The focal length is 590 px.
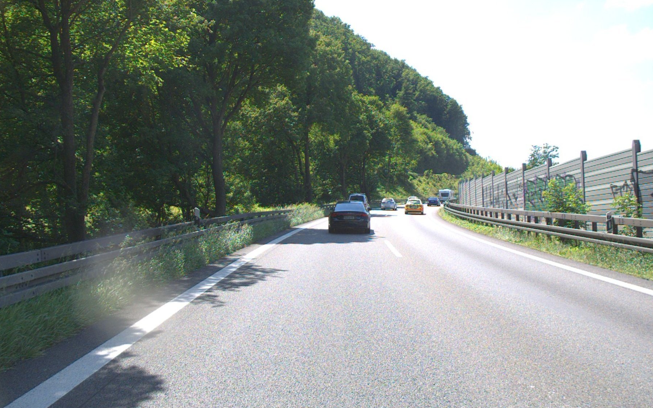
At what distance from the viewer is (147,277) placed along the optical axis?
943cm

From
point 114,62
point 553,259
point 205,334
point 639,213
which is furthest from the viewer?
point 114,62

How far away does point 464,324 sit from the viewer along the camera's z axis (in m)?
7.33

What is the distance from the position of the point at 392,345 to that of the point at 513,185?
27.3m

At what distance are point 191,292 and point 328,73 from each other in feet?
160

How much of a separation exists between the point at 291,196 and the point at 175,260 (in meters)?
42.7

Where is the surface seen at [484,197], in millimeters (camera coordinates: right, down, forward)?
(11056, -457, 40769)

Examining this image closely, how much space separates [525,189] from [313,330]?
24750 mm

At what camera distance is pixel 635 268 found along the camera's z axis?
42.8ft

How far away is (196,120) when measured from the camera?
1340 inches

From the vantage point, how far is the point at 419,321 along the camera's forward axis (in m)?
7.33

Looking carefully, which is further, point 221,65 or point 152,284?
point 221,65

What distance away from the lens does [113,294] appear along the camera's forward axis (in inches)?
320

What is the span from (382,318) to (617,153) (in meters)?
14.5

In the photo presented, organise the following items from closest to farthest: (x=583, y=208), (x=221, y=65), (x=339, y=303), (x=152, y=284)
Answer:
1. (x=339, y=303)
2. (x=152, y=284)
3. (x=583, y=208)
4. (x=221, y=65)

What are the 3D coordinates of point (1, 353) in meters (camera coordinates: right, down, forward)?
(-2.81, 1.23, 5.14)

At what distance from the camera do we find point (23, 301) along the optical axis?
5.95 meters

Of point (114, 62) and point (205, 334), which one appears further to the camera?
point (114, 62)

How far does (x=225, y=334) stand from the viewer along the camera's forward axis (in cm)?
676

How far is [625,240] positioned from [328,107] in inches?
1703

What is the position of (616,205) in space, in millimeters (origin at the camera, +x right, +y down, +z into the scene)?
(7872, 37, 15751)

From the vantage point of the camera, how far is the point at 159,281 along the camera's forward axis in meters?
9.86

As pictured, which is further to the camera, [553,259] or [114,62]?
[114,62]
